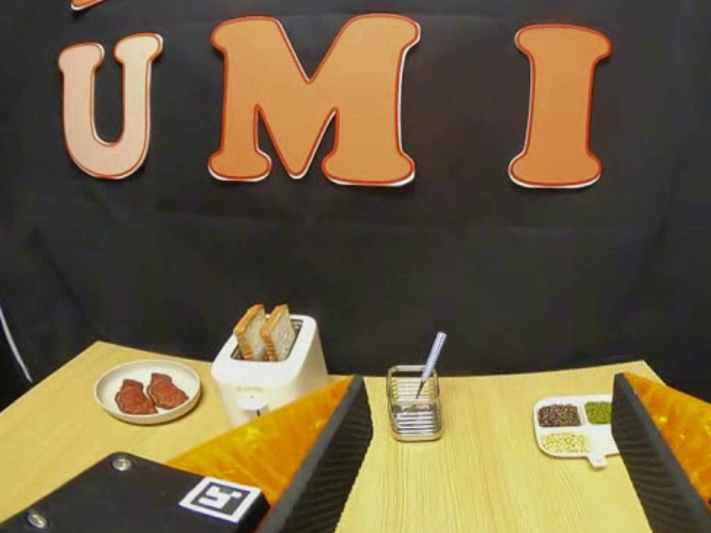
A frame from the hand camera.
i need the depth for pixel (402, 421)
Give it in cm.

Depth: 64.1 centimeters.

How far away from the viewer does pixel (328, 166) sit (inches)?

29.3 inches or so.

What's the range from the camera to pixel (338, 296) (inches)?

Maybe 32.0 inches.

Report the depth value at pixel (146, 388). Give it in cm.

It's 76.2 centimeters away.

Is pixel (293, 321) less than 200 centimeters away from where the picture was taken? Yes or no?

yes

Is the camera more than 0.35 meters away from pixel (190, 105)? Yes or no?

yes

